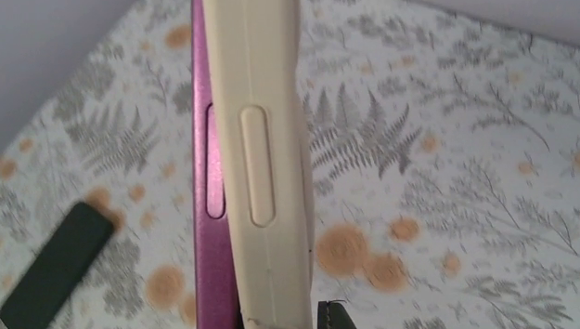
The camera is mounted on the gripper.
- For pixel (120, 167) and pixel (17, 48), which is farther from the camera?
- Pixel (17, 48)
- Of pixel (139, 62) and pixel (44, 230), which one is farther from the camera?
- Pixel (139, 62)
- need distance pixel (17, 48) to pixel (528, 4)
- Approximately 626 millimetres
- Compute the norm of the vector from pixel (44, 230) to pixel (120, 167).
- Approximately 114 millimetres
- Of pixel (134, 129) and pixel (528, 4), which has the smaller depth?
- Pixel (528, 4)
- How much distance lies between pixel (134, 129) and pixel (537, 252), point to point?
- Approximately 431 millimetres
